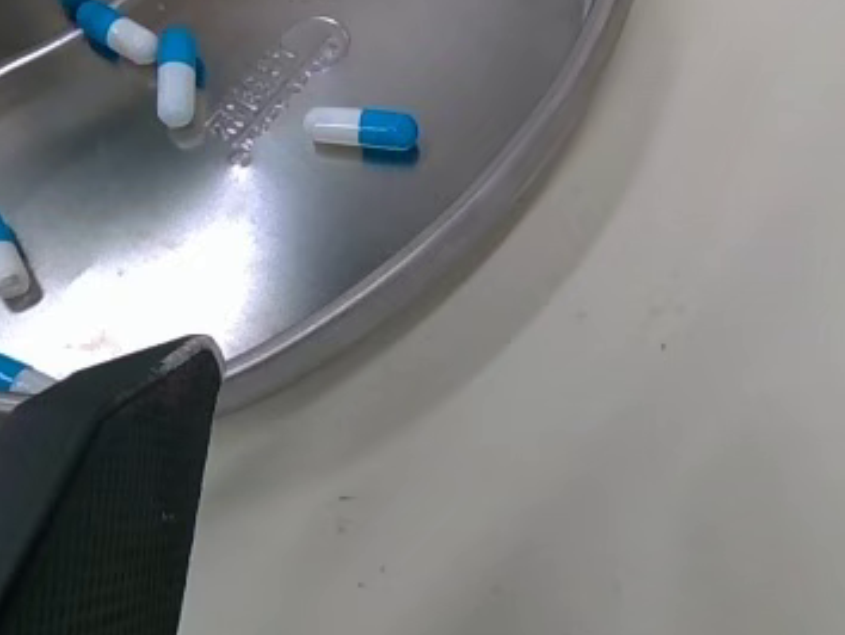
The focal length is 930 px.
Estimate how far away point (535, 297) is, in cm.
17.1
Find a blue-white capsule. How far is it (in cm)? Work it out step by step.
Pixel: (368, 127)
Opposite edges: (306, 128), (416, 128)
Span in the image = 416 − 306 = 110 px
Real span ≈ 2.3 cm
Depth = focal length × real span ÷ span in the image = 930 × 2.3 ÷ 110 = 19.4 cm
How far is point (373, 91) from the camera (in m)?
0.191
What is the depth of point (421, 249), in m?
0.148
